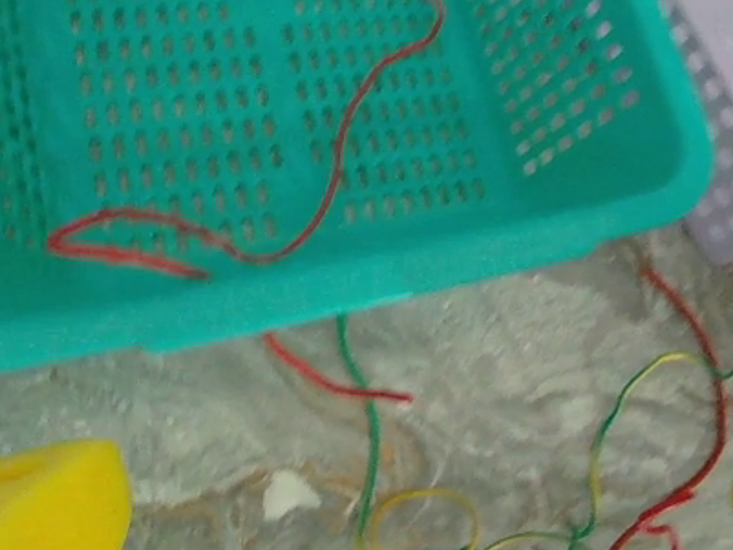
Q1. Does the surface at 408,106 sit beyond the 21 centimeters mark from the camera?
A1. Yes

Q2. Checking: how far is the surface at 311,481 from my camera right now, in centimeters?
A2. 29.6 centimeters

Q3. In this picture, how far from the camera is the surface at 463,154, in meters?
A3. 0.339 meters

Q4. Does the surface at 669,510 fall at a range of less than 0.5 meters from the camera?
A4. Yes

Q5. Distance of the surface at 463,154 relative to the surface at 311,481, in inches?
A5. 6.3 inches

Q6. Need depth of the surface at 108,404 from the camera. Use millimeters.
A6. 290 millimeters

